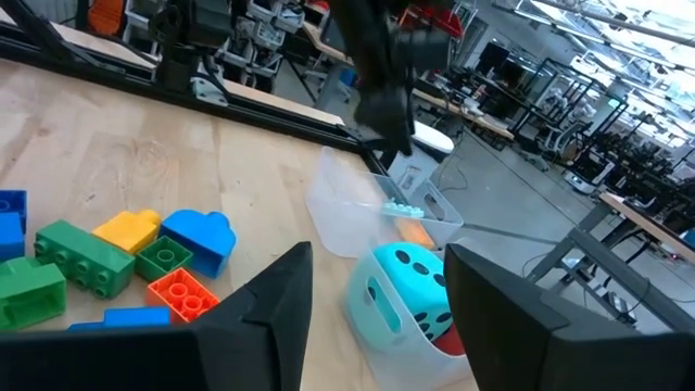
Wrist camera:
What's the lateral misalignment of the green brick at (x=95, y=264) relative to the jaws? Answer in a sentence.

Compared with the fingertips, the green brick at (x=95, y=264) sits off to the side by 193 millimetres to the left.

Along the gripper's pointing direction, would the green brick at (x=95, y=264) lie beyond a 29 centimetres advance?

nope

